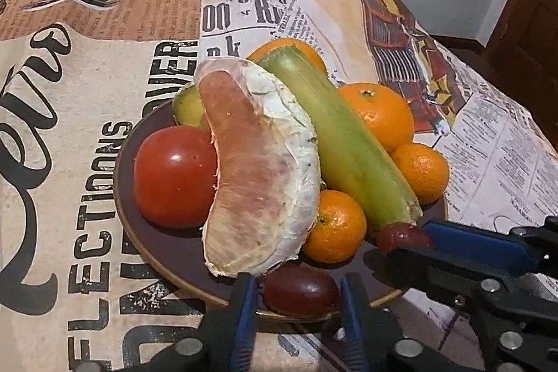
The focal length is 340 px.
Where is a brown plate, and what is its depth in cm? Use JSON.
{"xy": [175, 253], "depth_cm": 14.0}
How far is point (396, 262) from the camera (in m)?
0.135
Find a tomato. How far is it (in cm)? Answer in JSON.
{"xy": [175, 167], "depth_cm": 13.8}
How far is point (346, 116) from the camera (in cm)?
16.1
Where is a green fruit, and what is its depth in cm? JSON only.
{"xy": [356, 167], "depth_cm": 16.0}
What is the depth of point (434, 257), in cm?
12.1
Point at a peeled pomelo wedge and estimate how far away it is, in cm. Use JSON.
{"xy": [264, 207], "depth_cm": 13.0}
